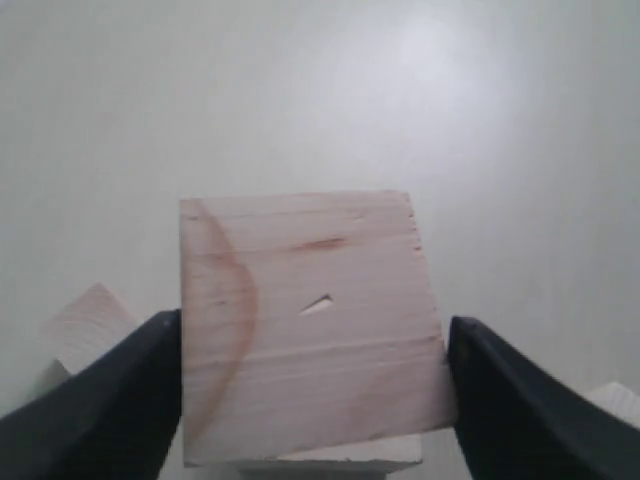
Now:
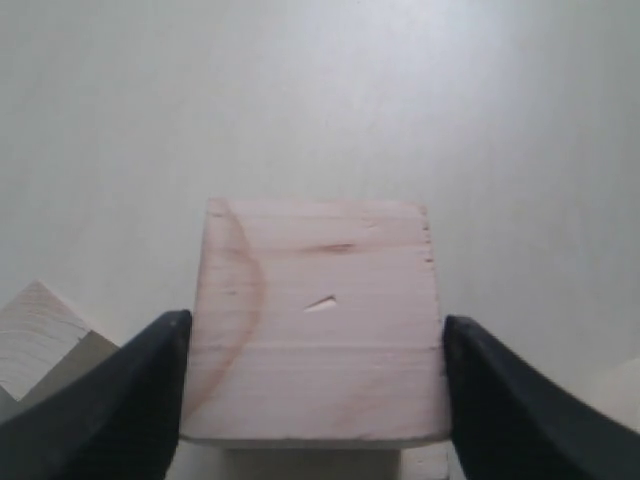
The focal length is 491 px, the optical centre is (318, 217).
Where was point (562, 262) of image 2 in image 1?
[533, 308]
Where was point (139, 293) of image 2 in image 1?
[175, 302]
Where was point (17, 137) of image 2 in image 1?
[80, 162]
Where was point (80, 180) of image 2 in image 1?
[131, 203]
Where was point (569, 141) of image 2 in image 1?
[546, 206]
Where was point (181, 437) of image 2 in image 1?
on the gripper
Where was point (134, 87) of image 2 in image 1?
[182, 128]
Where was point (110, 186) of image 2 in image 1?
[156, 210]
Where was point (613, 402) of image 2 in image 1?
hidden
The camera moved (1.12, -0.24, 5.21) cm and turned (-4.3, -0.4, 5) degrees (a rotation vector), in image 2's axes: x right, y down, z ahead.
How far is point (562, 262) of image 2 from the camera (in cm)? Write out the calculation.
Match in image 1: (533, 308)
Lens distortion: small
With the camera's turn undone = (533, 308) rotated by (4.3, 0.4, -5) degrees = (540, 252)
Shift in x = 540 - 562 = -22 px
Pixels from centre = 540 - 318 = 222 px
Depth = (focal length * move right - pixels from centre * move ahead) / shift = (491 * 1.12 - 222 * 5.21) / (-22) = (549.92 - 1156.62) / (-22) = -606.7 / (-22) = 27.6 cm
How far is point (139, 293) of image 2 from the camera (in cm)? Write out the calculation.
Match in image 1: (175, 302)
Lens distortion: small
With the camera's turn undone = (175, 302) rotated by (4.3, 0.4, -5) degrees = (187, 276)
Shift in x = 187 - 139 = 48 px
Pixels from centre = 187 - 318 = -131 px
Depth = (focal length * move right - pixels from centre * move ahead) / shift = (491 * 1.12 - (-131) * 5.21) / 48 = (549.92 - (-682.51)) / 48 = 1232.43 / 48 = 25.7 cm
